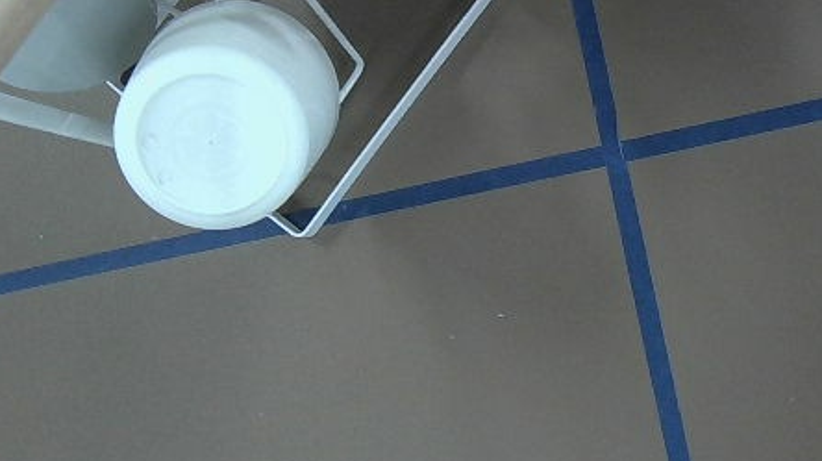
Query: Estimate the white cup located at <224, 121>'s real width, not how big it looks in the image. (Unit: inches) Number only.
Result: 2.3
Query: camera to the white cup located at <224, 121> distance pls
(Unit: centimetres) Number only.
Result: 25.7
